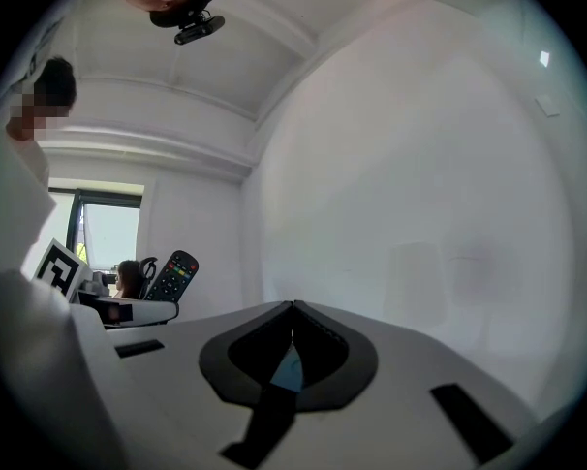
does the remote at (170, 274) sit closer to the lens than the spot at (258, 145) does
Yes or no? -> yes
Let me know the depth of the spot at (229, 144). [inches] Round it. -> 61 inches
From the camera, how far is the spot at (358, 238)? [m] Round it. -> 0.58 metres
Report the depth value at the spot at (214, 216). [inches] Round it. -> 57 inches
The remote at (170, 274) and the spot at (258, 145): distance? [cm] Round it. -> 157 centimetres
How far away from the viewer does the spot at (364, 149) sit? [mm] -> 547 millimetres
